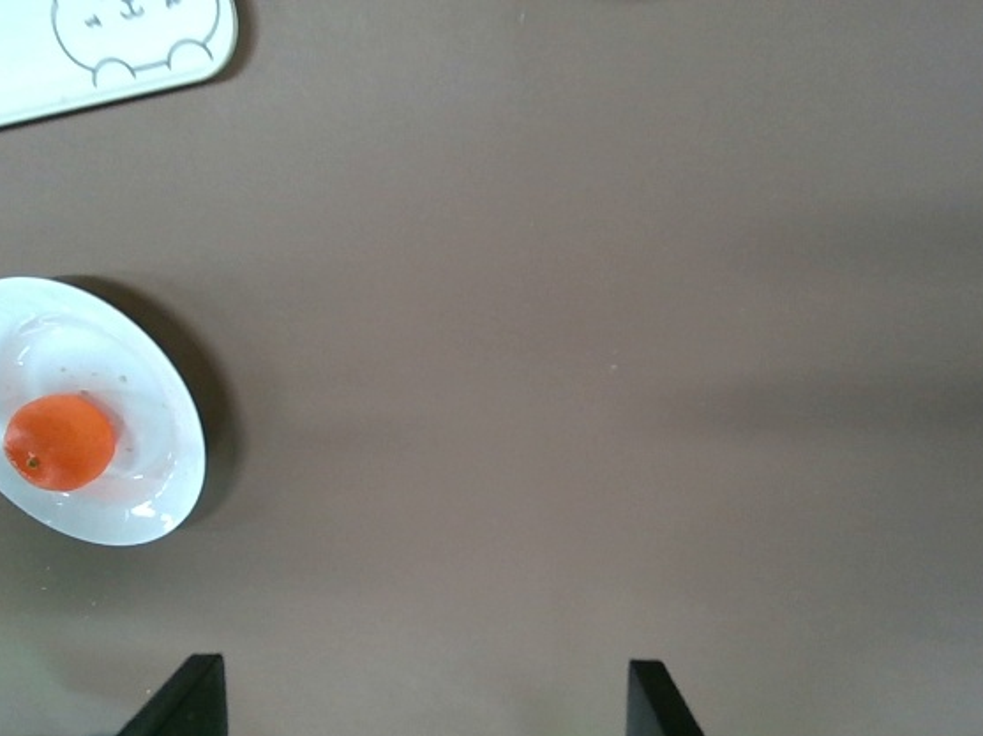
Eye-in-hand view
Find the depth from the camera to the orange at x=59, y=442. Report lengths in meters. 0.508 meters
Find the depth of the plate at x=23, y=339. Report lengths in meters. 0.526 meters
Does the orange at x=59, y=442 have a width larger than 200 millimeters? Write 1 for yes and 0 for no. 0
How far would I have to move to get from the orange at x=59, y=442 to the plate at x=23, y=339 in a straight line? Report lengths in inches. 3.5 inches
